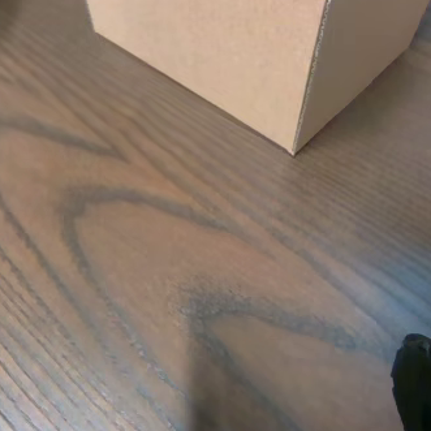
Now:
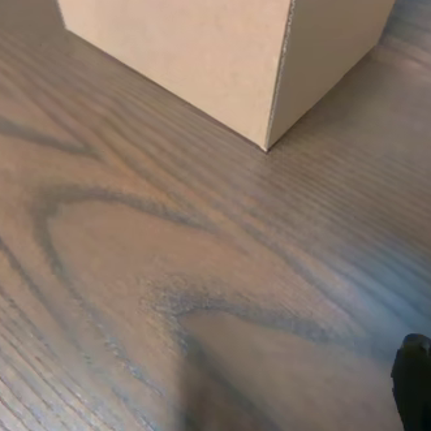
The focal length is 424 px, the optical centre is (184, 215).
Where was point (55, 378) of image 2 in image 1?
[81, 376]
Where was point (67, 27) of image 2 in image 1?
[95, 30]
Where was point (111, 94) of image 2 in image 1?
[138, 96]
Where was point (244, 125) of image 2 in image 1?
[272, 129]
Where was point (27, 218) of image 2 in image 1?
[55, 217]
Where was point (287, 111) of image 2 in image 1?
[316, 115]
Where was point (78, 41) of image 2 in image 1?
[107, 43]
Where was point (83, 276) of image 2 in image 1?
[110, 276]
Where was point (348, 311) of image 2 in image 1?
[376, 319]
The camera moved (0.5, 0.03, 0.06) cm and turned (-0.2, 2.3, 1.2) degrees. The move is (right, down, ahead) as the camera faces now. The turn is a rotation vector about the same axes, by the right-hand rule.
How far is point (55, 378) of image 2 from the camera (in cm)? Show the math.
Match in image 1: (81, 376)
Lens distortion: small
Corrected for the turn = (81, 376) rotated by (0.2, -2.3, -1.2) degrees = (66, 378)
Shift in x = 66 - 55 = 11 px
Pixels from centre = 66 - 184 = -118 px
Depth = (focal length * move right - pixels from centre * move ahead) / shift = (424 * 0.5 - (-118) * 0.06) / 11 = (212 - (-7.08)) / 11 = 219.08 / 11 = 19.9 cm
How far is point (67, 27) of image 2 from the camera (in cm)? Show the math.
Match in image 1: (95, 30)
Lens distortion: small
Corrected for the turn = (95, 30) rotated by (0.2, -2.3, -1.2) degrees = (73, 29)
Shift in x = 73 - 67 = 6 px, too small to triangulate
Depth ≈ 32.3 cm
